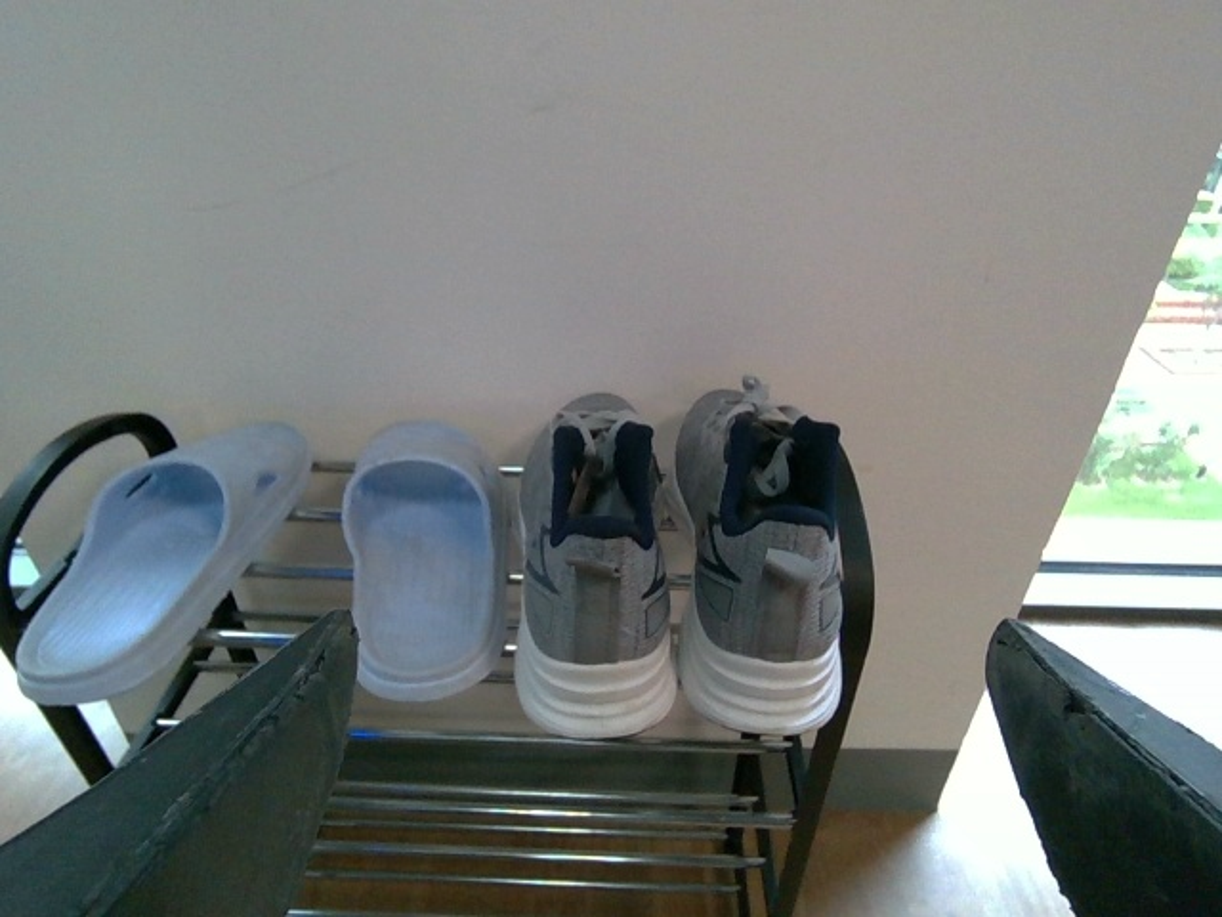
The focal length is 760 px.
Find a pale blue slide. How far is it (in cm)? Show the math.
Pixel: (176, 526)
Edges: (42, 702), (254, 424)
Span in the image = sqrt((254 - 42)^2 + (702 - 424)^2) = 350 px
Actual span: about 20.5 cm
Distance from the camera = focal length * actual span / span in the image = 760 * 20.5 / 350 = 44.5 cm
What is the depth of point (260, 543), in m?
0.468
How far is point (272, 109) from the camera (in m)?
0.461
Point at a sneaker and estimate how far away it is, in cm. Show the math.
Pixel: (596, 673)
Edges: (526, 565), (663, 565)
Span in the image = 663 - 526 = 137 px
Actual span: about 7.1 cm
Distance from the camera = focal length * actual span / span in the image = 760 * 7.1 / 137 = 39.4 cm
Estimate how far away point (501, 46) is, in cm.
44.0
